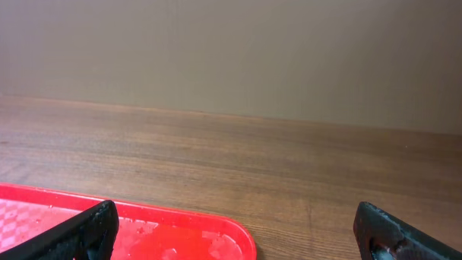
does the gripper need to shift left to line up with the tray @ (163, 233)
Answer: yes
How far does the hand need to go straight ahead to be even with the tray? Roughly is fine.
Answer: approximately 142 mm
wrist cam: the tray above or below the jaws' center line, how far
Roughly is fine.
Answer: down by 175 mm
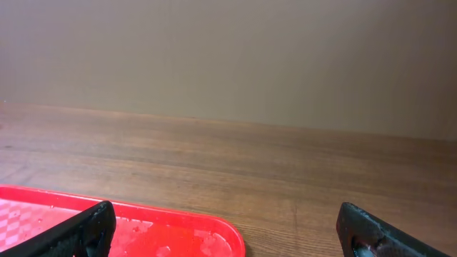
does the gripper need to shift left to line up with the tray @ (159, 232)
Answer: yes
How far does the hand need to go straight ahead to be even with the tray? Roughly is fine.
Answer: approximately 142 mm
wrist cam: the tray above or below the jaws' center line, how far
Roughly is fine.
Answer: down by 176 mm
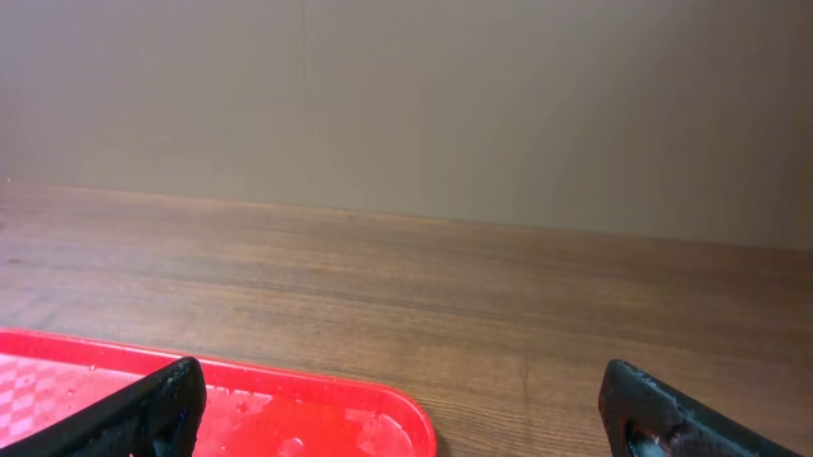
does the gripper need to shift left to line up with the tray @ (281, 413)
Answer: yes
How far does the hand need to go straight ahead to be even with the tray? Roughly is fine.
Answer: approximately 142 mm
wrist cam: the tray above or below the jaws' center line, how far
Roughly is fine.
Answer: down by 176 mm
